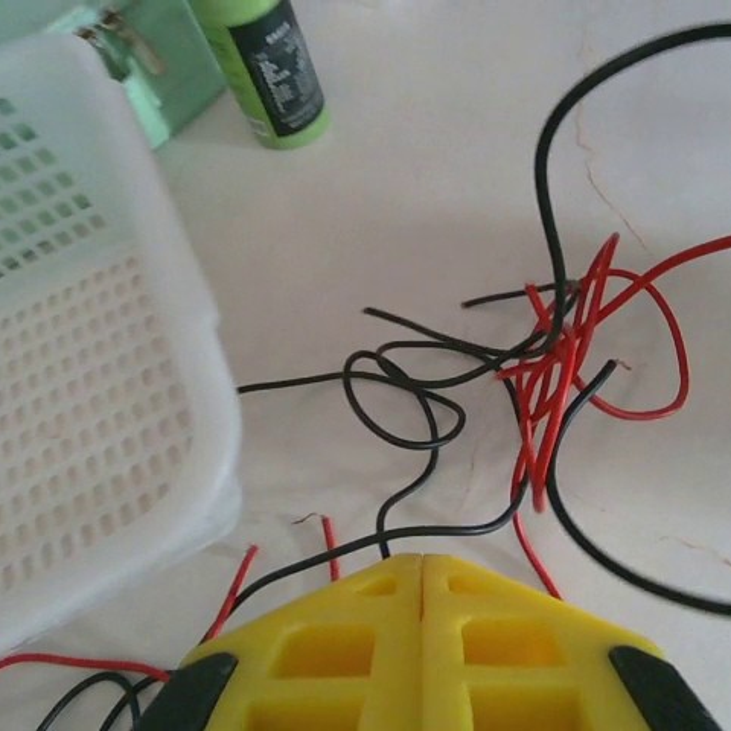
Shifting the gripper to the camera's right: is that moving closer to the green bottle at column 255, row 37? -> no
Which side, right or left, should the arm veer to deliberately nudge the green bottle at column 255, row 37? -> left
